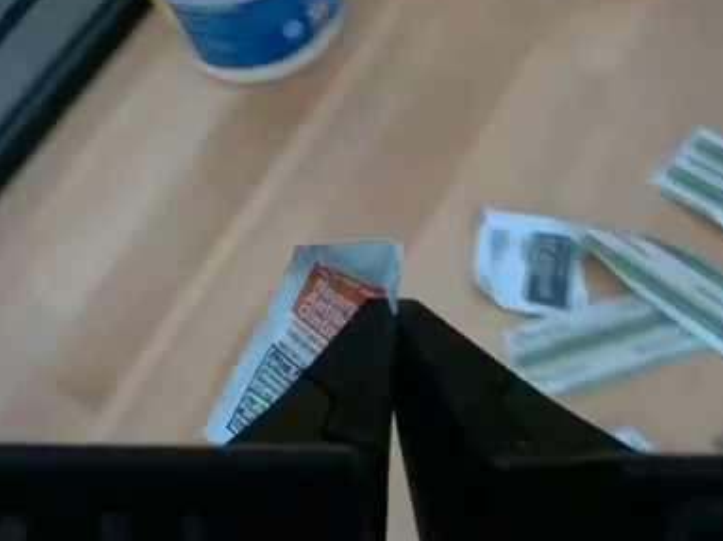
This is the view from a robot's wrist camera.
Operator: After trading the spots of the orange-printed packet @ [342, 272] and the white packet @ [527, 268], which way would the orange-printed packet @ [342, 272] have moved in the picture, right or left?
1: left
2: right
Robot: 2
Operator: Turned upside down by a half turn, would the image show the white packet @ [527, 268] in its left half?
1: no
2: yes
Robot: 2
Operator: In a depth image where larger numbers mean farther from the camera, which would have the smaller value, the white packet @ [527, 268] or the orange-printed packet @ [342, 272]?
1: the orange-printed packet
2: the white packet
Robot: 1
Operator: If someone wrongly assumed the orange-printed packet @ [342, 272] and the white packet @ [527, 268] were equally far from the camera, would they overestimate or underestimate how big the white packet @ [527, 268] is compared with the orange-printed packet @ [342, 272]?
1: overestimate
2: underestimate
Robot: 2
